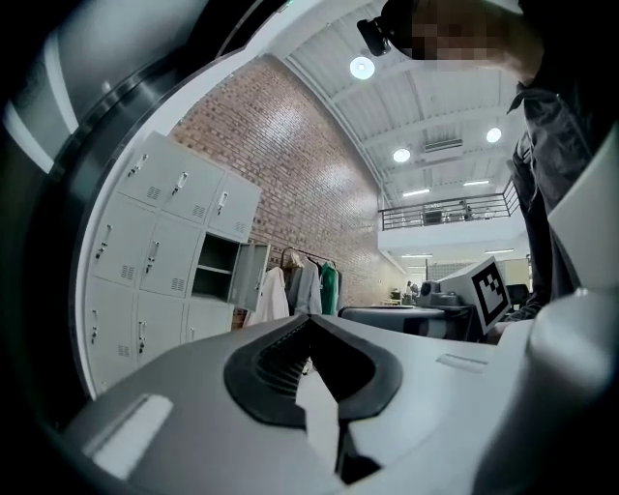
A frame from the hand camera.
The distance from the camera to the open door @ (254, 276) is 0.84 metres.
From the camera's viewpoint, the closer of the surface at (348, 264) and the surface at (397, 158) is the surface at (348, 264).
For the surface at (343, 152) versus the surface at (231, 133), the deeper object is the surface at (343, 152).
Comparing the surface at (349, 209) and the surface at (394, 244), the more distant object is the surface at (394, 244).
The surface at (408, 251) lies at roughly 4.42 metres from the camera.
